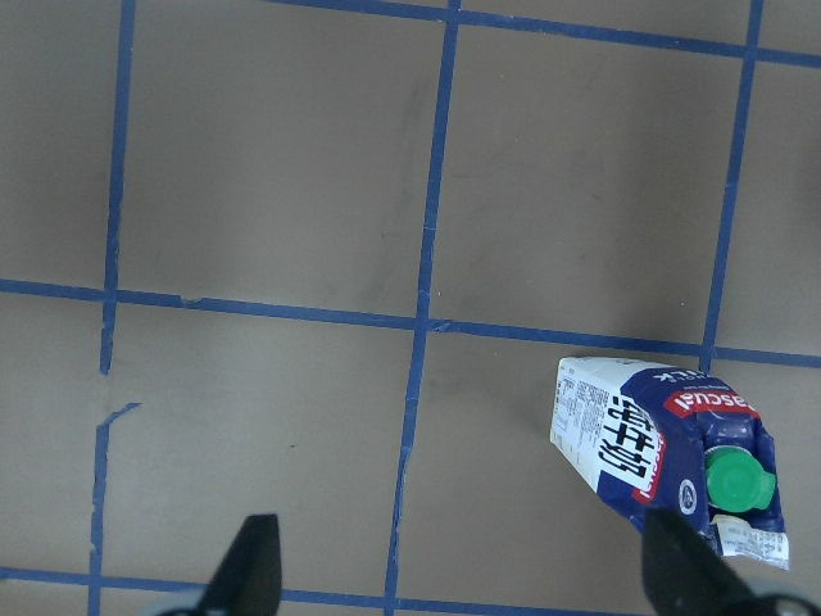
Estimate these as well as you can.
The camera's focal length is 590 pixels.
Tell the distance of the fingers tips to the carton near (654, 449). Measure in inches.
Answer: Around 9 in
